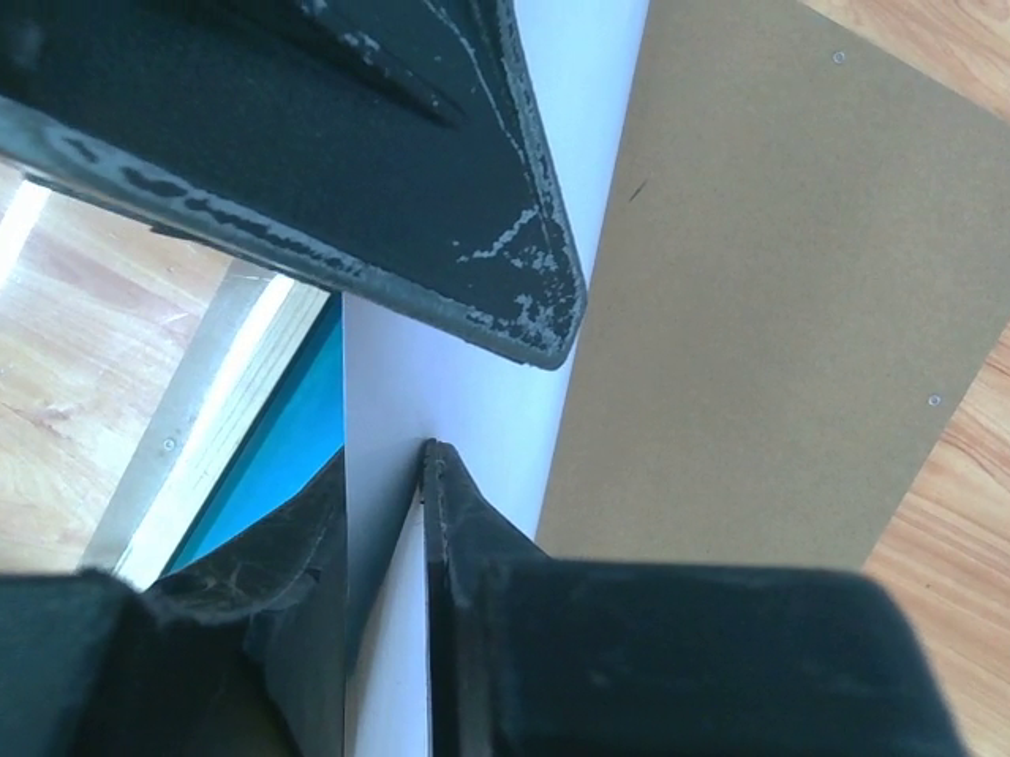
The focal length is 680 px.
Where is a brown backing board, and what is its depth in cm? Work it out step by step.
Position in the image: (840, 214)
Endpoints: (598, 262), (990, 346)
Span in pixels = √((990 - 598)² + (346 - 262)²) = 401 px
True span ≈ 17.6 cm
Depth = focal length × true span / span in pixels = 680 × 17.6 / 401 = 29.8 cm
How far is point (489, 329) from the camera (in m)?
0.09
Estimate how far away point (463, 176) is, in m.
0.08
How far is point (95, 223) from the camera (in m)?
0.28
